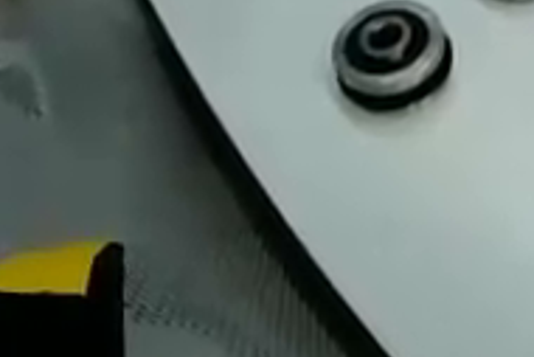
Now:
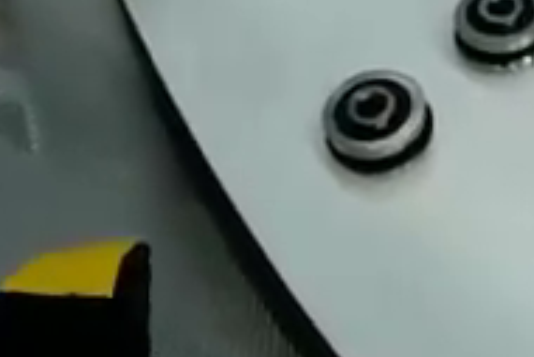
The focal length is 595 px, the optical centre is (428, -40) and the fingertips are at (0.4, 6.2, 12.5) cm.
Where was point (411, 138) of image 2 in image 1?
[429, 72]
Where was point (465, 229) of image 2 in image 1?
[482, 167]
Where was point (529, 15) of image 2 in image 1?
out of view
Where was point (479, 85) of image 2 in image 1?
[499, 14]
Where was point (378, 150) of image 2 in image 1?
[392, 85]
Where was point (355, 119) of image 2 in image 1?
[368, 52]
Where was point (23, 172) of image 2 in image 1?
[30, 138]
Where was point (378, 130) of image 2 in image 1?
[392, 63]
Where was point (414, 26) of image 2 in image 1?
out of view
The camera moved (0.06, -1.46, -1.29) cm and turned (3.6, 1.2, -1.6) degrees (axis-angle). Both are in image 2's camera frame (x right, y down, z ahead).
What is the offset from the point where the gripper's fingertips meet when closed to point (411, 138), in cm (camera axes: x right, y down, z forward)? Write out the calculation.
In image 1: (429, 72)
Lens distortion: too large to triangulate
Depth by eye ≈ 22.4 cm
Right of the camera ≈ -0.6 cm
Down from the camera ≈ 6.9 cm
From the fingertips = (right, down, depth) − fingertips = (-0.6, 6.9, 22.4) − (0.4, 6.2, 12.5) = (-1.0, 0.7, 9.9) cm
Would closing now pinch that exact spot? no
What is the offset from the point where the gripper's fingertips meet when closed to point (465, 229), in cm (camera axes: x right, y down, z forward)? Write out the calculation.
In image 1: (482, 167)
Lens distortion: too large to triangulate
Depth by eye ≈ 20.2 cm
Right of the camera ≈ 1.4 cm
Down from the camera ≈ 9.8 cm
From the fingertips = (right, down, depth) − fingertips = (1.4, 9.8, 20.2) − (0.4, 6.2, 12.5) = (1.0, 3.6, 7.7) cm
Would closing now pinch that exact spot? no
